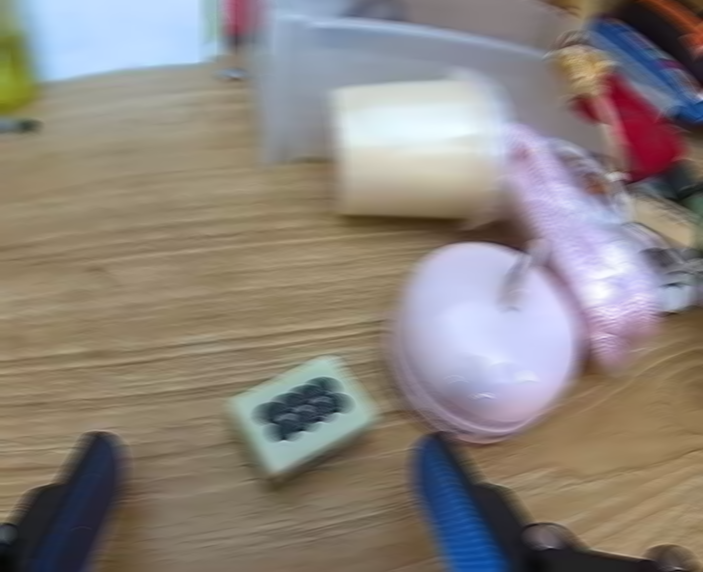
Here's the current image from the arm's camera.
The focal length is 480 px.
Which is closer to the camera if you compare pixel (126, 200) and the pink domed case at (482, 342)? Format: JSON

{"answer": "pink domed case at (482, 342)"}

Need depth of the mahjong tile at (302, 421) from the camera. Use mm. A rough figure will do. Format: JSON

{"answer_mm": 122}

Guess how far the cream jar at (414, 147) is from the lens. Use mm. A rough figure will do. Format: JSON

{"answer_mm": 169}

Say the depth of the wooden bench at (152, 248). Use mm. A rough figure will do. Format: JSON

{"answer_mm": 176}

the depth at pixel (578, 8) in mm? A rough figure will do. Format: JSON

{"answer_mm": 422}

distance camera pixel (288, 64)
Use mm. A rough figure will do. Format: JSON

{"answer_mm": 182}

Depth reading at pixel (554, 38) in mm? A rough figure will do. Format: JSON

{"answer_mm": 341}

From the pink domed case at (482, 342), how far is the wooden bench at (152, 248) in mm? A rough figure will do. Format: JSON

{"answer_mm": 127}

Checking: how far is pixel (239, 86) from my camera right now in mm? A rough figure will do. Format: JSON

{"answer_mm": 277}

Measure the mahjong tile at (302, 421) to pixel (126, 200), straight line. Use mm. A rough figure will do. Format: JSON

{"answer_mm": 133}

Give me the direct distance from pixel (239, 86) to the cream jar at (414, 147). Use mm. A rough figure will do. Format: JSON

{"answer_mm": 160}

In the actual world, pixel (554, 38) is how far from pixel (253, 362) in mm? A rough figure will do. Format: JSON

{"answer_mm": 366}

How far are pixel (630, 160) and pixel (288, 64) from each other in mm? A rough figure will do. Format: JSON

{"answer_mm": 154}

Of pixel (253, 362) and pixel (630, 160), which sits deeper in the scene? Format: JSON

{"answer": "pixel (630, 160)"}

